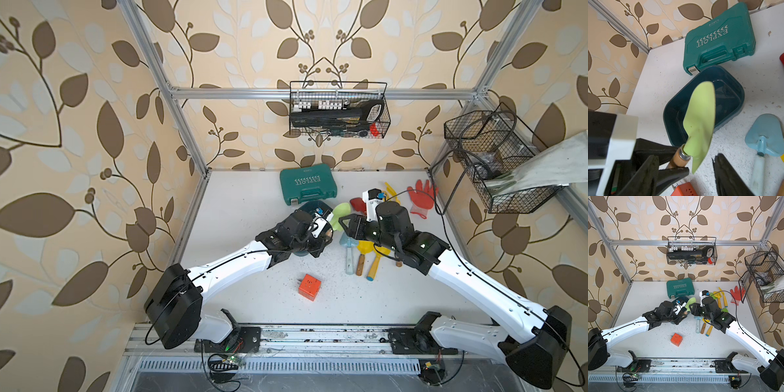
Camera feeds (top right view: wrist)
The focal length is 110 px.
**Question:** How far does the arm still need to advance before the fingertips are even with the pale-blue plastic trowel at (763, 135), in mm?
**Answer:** 126 mm.

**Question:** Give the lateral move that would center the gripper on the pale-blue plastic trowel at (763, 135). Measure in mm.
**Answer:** Right 175 mm.

